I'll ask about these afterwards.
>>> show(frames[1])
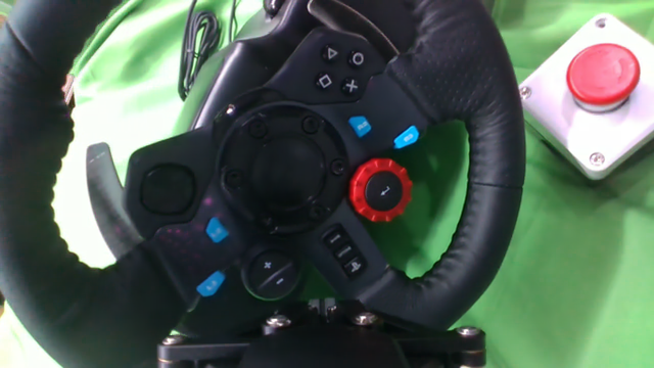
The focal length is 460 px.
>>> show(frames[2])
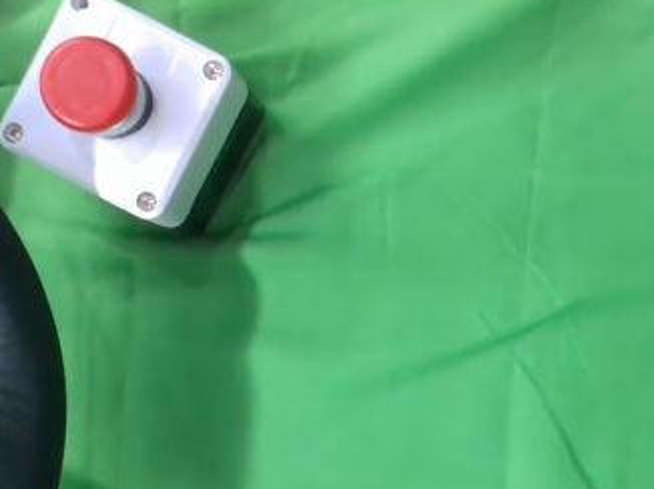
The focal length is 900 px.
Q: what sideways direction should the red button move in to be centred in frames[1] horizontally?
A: Left
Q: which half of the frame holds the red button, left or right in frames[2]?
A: Left
